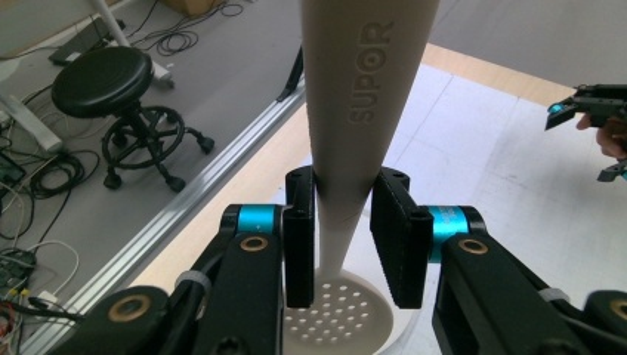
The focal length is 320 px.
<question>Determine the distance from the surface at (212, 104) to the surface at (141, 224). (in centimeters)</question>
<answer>Around 63.7 centimeters, point to point.</answer>
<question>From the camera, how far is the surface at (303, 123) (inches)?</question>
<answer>Approximately 23.4 inches.</answer>
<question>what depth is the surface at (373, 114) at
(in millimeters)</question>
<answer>71 millimeters, roughly.</answer>
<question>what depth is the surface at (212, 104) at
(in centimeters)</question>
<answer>Maybe 153.7 centimeters.</answer>
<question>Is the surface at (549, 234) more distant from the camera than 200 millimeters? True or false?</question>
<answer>true</answer>
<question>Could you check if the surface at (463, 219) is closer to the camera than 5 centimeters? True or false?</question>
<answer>false</answer>
